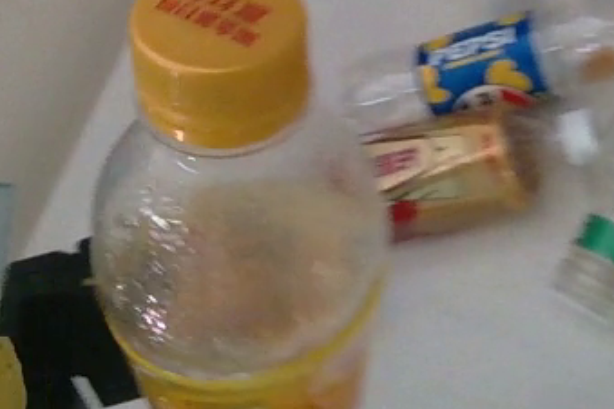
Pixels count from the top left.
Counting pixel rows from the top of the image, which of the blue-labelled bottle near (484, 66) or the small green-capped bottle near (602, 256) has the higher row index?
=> the small green-capped bottle
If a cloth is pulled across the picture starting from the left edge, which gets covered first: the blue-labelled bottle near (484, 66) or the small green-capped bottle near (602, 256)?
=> the blue-labelled bottle
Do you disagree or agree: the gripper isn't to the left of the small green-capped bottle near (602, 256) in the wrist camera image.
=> disagree
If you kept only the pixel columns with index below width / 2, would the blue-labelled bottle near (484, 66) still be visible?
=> no
